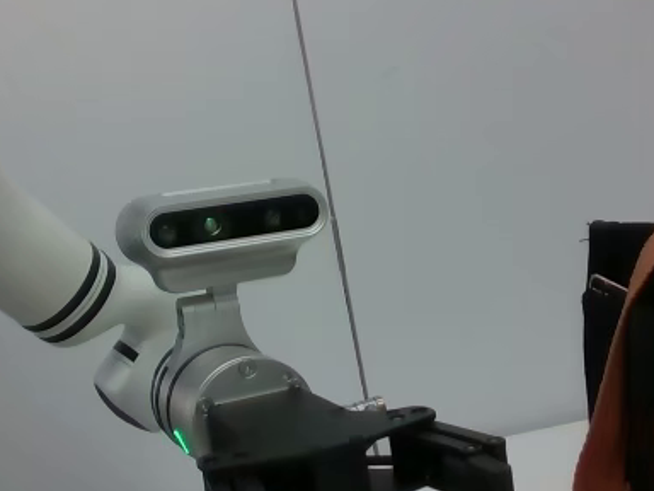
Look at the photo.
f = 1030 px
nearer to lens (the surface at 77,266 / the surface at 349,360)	surface at 77,266
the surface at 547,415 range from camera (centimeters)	92
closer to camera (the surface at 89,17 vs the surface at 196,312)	surface at 196,312
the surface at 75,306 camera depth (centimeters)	56
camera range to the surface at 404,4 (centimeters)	87
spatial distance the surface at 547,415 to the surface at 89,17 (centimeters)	52
